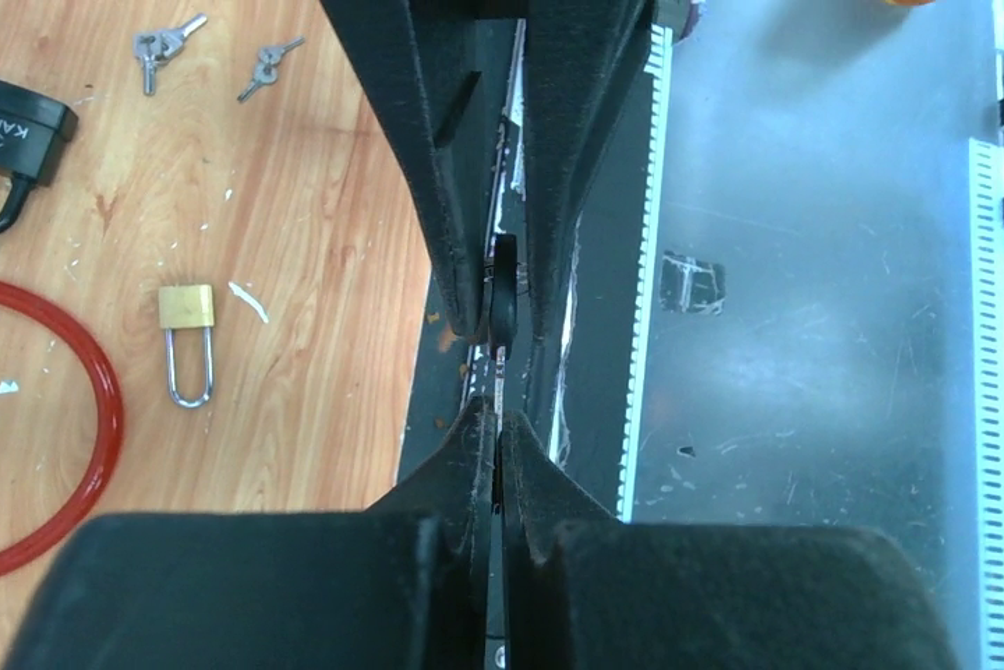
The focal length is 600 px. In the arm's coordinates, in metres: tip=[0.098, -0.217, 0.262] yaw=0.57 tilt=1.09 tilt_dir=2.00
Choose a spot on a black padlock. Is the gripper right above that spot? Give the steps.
Black padlock: pixel (7, 129)
Spot straight below the gripper: (400, 443)
Gap right in the picture ≈ -0.229 m
Gap up in the picture ≈ 0.165 m
Picture right, in the arm's axes = (cos(yaw), sin(yaw)) = (cos(0.57), sin(0.57)) = (0.842, 0.540)
Picture up, in the arm's axes = (-sin(yaw), cos(yaw)) = (-0.540, 0.842)
Move = gap right * picture right + gap up * picture up = -0.229 * (0.842, 0.540) + 0.165 * (-0.540, 0.842) = (-0.282, 0.015) m
Goal = tip + move = (0.098, -0.217) + (-0.282, 0.015) = (-0.184, -0.202) m
Length of the move = sqrt((-0.282)^2 + 0.015^2) = 0.282 m
Lined up (within 0.02 m)? 0.282 >= 0.02, so no
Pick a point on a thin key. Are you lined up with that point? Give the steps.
Thin key: pixel (274, 52)
Spot straight below the gripper: (400, 443)
Gap right in the picture ≈ -0.100 m
Gap up in the picture ≈ 0.258 m
Picture right, in the arm's axes = (cos(yaw), sin(yaw)) = (cos(0.57), sin(0.57)) = (0.842, 0.540)
Picture up, in the arm's axes = (-sin(yaw), cos(yaw)) = (-0.540, 0.842)
Move = gap right * picture right + gap up * picture up = -0.100 * (0.842, 0.540) + 0.258 * (-0.540, 0.842) = (-0.224, 0.163) m
Goal = tip + move = (0.098, -0.217) + (-0.224, 0.163) = (-0.126, -0.054) m
Length of the move = sqrt((-0.224)^2 + 0.163^2) = 0.277 m
Lined up (within 0.02 m)? 0.277 >= 0.02, so no
